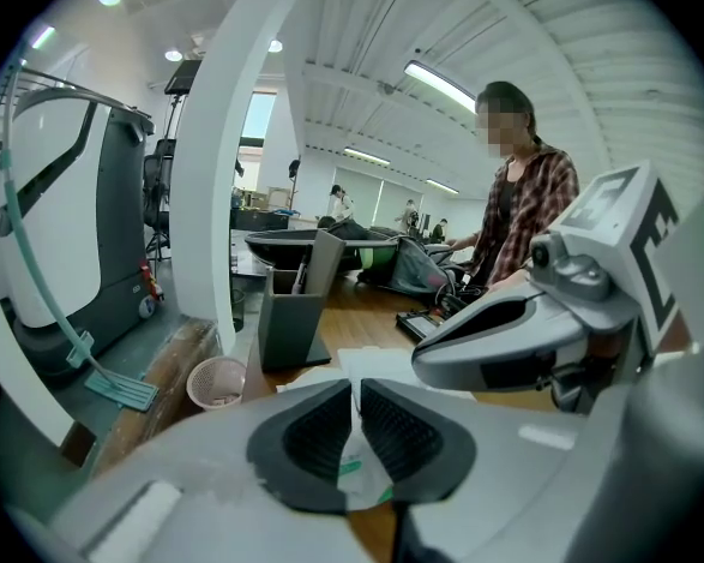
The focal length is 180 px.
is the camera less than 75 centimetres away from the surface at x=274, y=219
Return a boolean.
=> False
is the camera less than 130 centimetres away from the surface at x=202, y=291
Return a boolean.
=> True
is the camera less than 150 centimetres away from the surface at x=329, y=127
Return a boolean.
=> False
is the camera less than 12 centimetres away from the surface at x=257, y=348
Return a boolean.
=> False
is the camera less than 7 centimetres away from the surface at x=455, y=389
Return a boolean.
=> False
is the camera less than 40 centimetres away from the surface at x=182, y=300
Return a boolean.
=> False
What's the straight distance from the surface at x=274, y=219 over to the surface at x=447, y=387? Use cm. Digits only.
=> 139.3
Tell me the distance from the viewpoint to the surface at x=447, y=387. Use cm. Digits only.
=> 9.6
